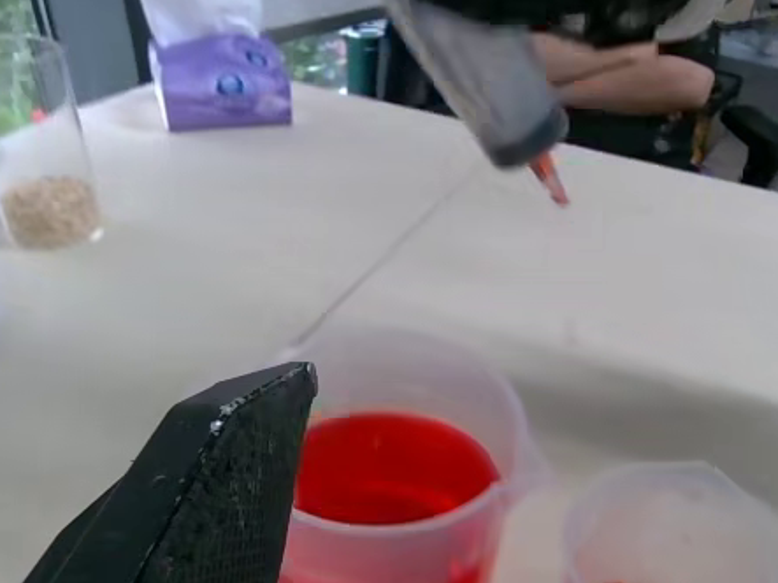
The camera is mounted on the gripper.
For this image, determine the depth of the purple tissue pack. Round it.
25 inches.
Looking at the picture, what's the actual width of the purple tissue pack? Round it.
5 inches.
